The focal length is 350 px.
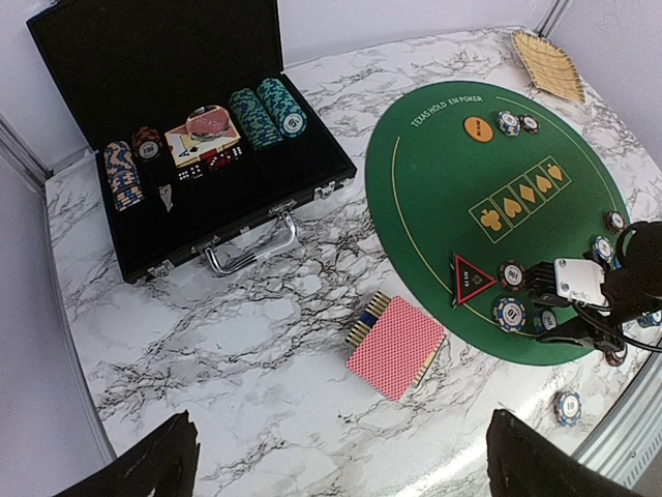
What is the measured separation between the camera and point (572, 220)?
45.2cm

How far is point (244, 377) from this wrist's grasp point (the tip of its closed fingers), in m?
0.275

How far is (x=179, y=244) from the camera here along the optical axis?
35.3 cm

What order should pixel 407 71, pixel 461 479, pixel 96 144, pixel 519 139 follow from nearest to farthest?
1. pixel 461 479
2. pixel 96 144
3. pixel 519 139
4. pixel 407 71

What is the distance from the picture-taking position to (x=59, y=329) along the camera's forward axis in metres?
0.350

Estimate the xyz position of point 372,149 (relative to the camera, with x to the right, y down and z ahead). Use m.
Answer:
(0.048, -0.144, 0.459)

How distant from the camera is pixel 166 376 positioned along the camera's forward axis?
1.085 feet

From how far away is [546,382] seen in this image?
360 millimetres

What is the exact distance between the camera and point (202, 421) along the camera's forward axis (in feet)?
1.042

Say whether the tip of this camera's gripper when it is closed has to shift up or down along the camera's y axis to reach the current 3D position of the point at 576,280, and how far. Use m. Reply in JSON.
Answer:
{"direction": "up", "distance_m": 0.030}

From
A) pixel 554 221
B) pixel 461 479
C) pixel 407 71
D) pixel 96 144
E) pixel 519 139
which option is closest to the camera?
pixel 461 479

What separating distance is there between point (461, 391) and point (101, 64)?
0.555 m

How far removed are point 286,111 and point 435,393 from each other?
0.387 m

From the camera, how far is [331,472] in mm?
310

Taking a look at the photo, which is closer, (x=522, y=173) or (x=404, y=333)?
(x=404, y=333)

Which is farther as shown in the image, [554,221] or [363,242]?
[554,221]

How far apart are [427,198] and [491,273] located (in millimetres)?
127

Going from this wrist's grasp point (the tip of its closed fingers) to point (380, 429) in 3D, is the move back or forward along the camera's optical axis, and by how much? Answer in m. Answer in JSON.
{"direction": "forward", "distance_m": 0.238}

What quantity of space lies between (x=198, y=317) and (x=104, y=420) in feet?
0.557

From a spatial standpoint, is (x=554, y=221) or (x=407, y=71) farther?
(x=407, y=71)

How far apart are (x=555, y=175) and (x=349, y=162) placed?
35.0 cm

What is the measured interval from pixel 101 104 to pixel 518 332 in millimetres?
586

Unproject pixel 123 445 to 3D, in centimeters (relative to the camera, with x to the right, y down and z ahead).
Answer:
(-23.5, 20.9, 29.5)

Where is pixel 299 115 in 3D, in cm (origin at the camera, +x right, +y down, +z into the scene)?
(-5.0, -18.3, 43.1)

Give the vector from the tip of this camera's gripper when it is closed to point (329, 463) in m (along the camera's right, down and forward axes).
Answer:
(-0.009, 0.159, 0.221)

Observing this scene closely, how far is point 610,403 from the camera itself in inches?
13.85

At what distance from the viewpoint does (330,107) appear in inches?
19.12
